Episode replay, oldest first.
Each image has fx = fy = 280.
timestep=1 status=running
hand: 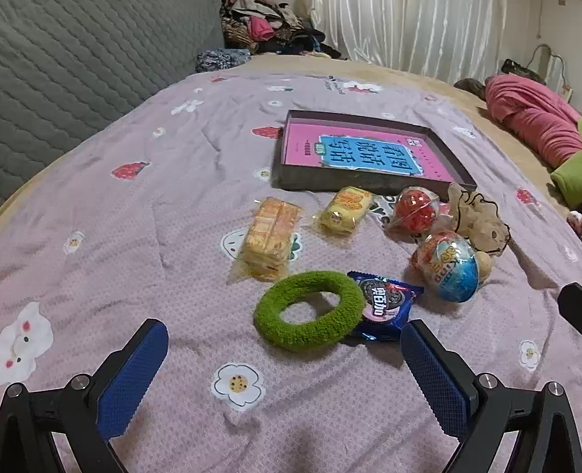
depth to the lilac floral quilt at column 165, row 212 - 30.3 centimetres
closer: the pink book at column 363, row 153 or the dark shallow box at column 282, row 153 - the dark shallow box
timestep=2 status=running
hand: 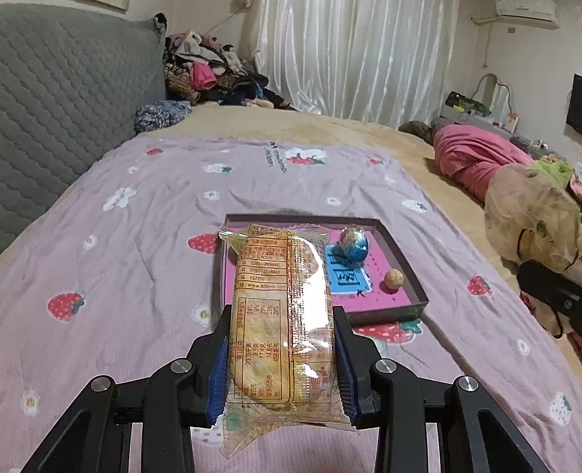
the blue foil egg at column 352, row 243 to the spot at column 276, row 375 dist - 38.7 centimetres
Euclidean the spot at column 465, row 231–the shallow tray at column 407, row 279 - 34.5 centimetres
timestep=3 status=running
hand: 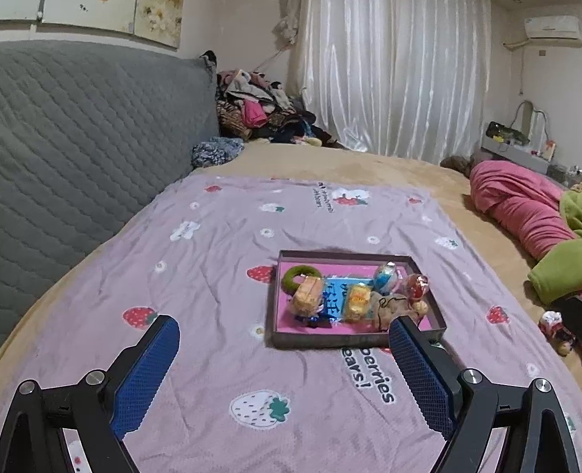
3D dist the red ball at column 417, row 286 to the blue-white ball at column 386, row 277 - 6.5 centimetres
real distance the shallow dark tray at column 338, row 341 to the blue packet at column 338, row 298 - 11.6 centimetres
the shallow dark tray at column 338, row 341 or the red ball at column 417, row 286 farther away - the red ball
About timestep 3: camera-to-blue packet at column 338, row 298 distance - 52.1 centimetres
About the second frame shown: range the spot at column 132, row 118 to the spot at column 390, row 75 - 250.9 centimetres
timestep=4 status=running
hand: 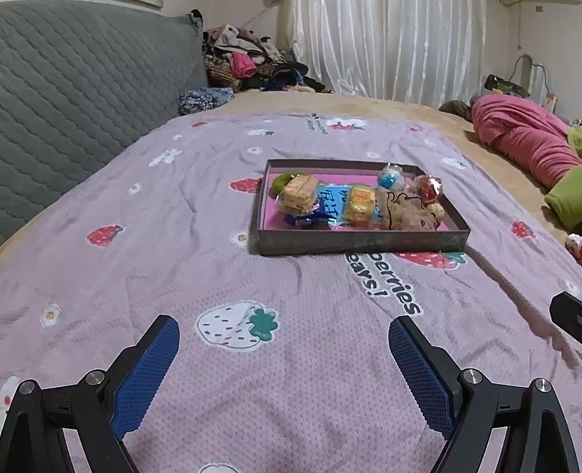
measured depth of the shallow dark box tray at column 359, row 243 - 34.8 centimetres
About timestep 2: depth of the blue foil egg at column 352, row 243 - 45.6 centimetres
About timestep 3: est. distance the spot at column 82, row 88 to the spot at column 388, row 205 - 102.9 centimetres
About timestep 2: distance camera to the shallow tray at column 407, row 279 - 43.8 centimetres
